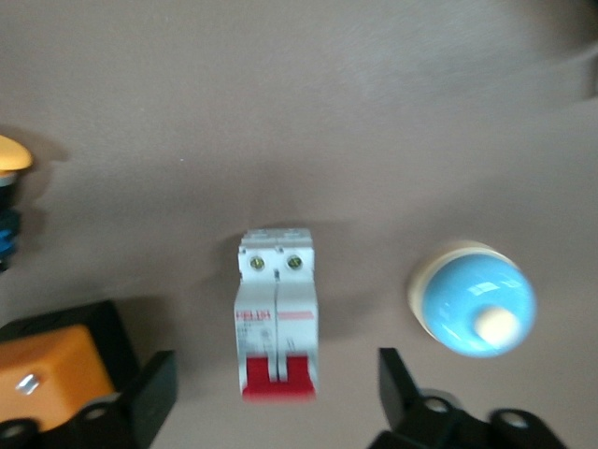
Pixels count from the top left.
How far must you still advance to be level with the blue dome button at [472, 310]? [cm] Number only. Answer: 2.2
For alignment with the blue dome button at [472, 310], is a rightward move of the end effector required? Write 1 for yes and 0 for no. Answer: 1
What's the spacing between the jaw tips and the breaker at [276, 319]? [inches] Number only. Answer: 0.9
